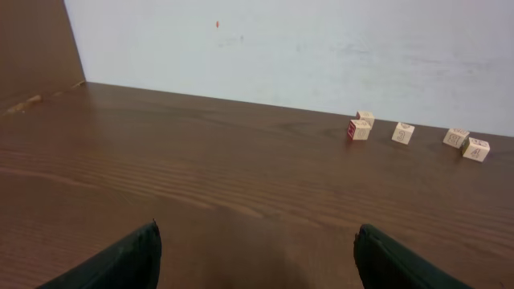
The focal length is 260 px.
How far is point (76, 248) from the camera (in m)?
0.269
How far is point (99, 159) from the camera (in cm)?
40.2
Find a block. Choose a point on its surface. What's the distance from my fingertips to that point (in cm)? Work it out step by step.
Where the fingertips would meet: at (256, 237), depth ~ 9.5 cm
Block: at (404, 131), depth ~ 50.2 cm
Forward = object depth - fingertip depth = 50.2 - 9.5 = 40.7 cm
Right of the fingertips ~ 28.2 cm
Down from the fingertips ~ -6.0 cm
Distance = sqrt(forward**2 + right**2 + down**2) = sqrt(40.7**2 + 28.2**2 + (-6.0)**2) = 49.9 cm
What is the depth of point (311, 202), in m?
0.353
